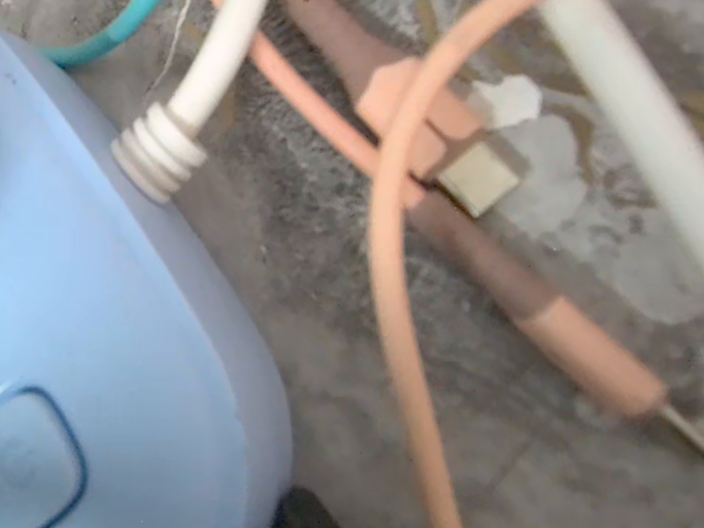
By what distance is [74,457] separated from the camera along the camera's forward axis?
0.08m

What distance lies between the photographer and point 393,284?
8.8 centimetres

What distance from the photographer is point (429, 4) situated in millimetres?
113

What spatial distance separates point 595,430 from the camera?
0.11 metres

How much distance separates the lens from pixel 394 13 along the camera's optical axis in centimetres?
11.3

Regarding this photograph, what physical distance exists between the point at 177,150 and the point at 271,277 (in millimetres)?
27

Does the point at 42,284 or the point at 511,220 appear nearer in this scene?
the point at 42,284

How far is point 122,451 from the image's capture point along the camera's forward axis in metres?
0.08

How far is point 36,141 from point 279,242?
4.2 centimetres

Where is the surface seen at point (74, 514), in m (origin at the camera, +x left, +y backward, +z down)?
(0.033, -0.084, 0.029)

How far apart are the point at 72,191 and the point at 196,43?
0.04m

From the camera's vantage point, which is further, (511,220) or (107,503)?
(511,220)

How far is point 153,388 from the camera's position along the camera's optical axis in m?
0.08

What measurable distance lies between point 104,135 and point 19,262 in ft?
0.07

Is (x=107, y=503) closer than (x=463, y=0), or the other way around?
(x=107, y=503)

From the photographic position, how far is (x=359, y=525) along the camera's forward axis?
0.364 feet

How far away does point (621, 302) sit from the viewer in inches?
4.29

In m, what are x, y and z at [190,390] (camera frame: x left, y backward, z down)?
(0.019, -0.084, 0.014)

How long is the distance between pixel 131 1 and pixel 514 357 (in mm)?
79

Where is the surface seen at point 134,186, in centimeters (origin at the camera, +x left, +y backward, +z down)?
(2.8, -9.2, -0.9)

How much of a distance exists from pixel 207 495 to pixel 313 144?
0.05 m
